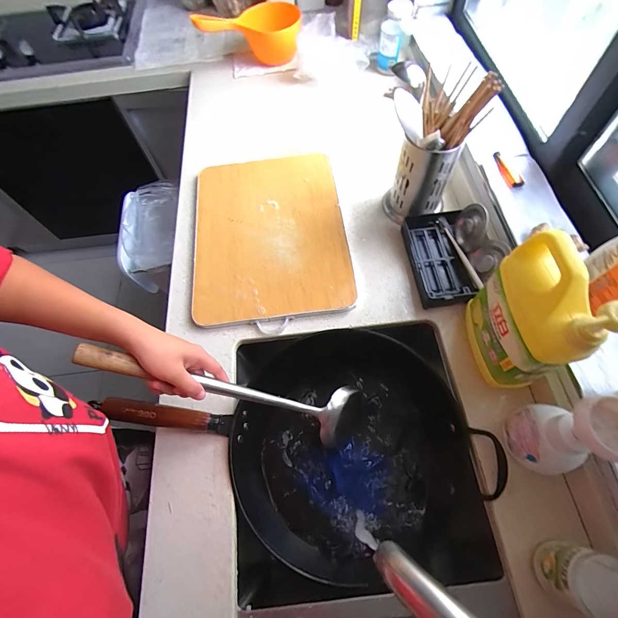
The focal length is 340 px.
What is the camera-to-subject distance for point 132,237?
0.78 meters

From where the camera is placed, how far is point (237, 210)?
0.70 m

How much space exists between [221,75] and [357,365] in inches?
36.97

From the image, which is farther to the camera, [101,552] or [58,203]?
[58,203]

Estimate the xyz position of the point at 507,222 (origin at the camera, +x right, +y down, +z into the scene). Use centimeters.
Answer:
(34.6, -15.0, 58.3)

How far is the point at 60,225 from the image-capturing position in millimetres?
1510

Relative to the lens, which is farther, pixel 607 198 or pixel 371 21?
pixel 371 21

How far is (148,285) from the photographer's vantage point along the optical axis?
833 mm

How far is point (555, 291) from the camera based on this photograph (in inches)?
14.51

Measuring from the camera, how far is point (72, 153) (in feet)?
4.08

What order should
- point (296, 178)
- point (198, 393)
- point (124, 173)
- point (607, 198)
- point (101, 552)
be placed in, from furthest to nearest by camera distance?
point (124, 173) > point (296, 178) > point (607, 198) > point (198, 393) > point (101, 552)

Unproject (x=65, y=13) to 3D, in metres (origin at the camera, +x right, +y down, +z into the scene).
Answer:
(-0.813, -0.987, 1.118)

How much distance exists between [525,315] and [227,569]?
1.628 feet

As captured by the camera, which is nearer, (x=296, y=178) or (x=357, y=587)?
(x=357, y=587)

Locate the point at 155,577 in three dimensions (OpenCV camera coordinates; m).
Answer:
(-0.200, 0.351, 0.438)

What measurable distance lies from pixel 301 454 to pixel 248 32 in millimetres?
1077

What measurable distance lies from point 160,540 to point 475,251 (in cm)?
66.7

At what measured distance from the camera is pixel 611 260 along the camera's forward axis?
40.7 centimetres

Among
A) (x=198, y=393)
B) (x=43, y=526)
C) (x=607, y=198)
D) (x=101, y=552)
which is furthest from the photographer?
(x=607, y=198)

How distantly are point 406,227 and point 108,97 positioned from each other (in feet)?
3.36

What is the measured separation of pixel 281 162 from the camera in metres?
0.76

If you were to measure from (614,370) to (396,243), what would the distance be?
0.38m

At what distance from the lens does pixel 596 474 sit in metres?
0.43
